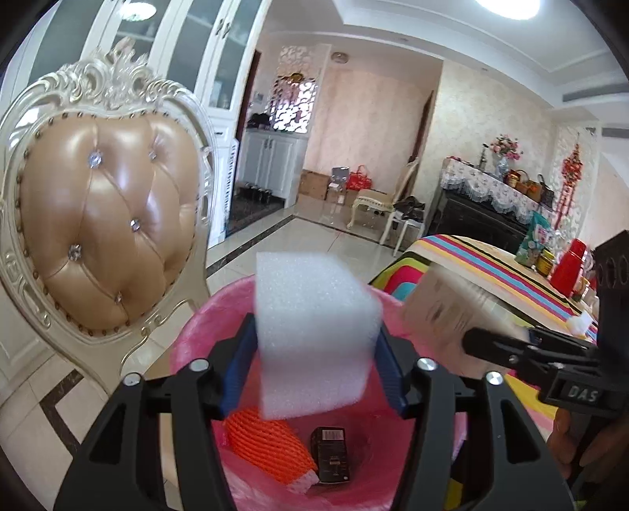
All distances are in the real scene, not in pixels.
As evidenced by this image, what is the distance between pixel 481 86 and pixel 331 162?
281.2 centimetres

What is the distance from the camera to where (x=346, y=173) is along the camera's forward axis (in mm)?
3902

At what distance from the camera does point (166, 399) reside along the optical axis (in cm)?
6.1

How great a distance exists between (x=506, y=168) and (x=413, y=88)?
6.989 feet

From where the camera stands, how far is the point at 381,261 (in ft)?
7.859

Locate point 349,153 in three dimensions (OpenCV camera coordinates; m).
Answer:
(0.618, -1.790, 3.864)

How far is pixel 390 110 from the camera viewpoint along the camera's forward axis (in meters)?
3.327

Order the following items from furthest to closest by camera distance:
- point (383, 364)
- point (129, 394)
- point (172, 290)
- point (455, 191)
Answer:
point (455, 191) > point (172, 290) > point (383, 364) > point (129, 394)

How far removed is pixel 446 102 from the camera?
6.801 ft

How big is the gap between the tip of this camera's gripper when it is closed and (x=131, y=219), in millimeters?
360

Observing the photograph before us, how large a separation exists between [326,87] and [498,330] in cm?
456.7

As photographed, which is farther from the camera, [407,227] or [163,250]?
[407,227]

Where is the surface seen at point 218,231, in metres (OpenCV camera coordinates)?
(-0.797, -0.225, 1.913)

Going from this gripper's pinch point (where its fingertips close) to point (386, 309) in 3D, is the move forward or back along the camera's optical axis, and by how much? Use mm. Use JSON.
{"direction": "forward", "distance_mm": 109}

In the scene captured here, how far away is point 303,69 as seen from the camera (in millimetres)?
2628

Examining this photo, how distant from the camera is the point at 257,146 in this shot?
2.964 m

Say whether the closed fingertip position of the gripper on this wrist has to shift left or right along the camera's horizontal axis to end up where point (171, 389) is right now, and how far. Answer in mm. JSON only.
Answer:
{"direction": "left", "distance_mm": 51}

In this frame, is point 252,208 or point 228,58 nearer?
point 228,58

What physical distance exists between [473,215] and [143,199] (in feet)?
8.504

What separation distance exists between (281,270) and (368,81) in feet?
14.507

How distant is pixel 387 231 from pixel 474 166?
51.62 inches

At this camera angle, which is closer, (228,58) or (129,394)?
(129,394)

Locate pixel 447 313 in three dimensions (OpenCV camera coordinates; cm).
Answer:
(9.8, 4.1, 15.6)

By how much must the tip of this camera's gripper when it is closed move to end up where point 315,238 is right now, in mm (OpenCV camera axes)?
(15, -244, 2429)

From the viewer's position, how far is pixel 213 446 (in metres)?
0.045

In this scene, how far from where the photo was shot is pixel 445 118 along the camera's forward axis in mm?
2154

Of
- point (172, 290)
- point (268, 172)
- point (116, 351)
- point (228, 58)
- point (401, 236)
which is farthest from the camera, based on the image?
point (268, 172)
